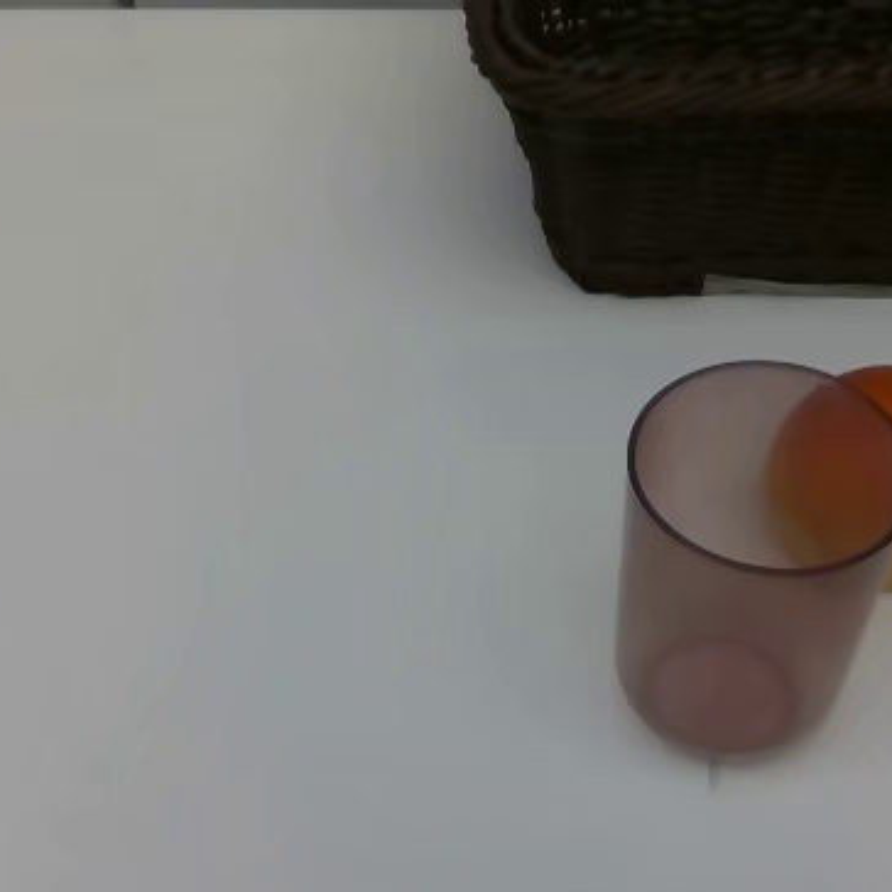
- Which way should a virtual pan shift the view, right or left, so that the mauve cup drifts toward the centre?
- Right.
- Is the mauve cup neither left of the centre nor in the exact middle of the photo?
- Yes.
